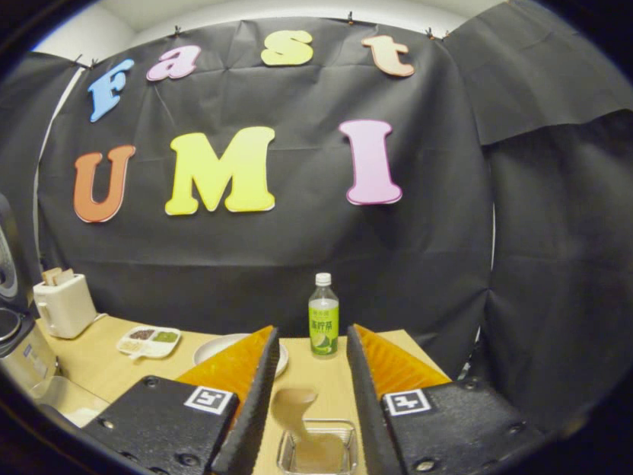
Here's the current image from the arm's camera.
Query: Say the depth of the green bottle @ x=323, y=326. (Unit: inches) Reply in plain English.
Result: Depth: 18.6 in.
Query: Let me know whether the spot at pixel x=348, y=103 is farther from the camera than 20 in. Write 1 for yes and 0 for no.
Result: 1
Query: Pick the nearer of the spot at pixel x=176, y=246 and the spot at pixel x=129, y=330. Reply in plain English.
Result: The spot at pixel x=129, y=330, by the look of it.
Query: what is distance between the spot at pixel x=340, y=175 and the green bottle @ x=323, y=326
(Unit: inches) Reply in plain English.
Result: Around 18.5 in, point to point.
Query: Estimate the distance between the camera and the spot at pixel x=340, y=175. (Unit: inches) Reply in plain English.
Result: The camera is 27.5 in from the spot at pixel x=340, y=175.
Query: Range to the spot at pixel x=243, y=329 (inches)? Reply in plain English.
Result: I'd estimate 27.4 in.
Query: depth of the spot at pixel x=252, y=245
(Unit: inches) Reply in plain English.
Result: That's 27.4 in.
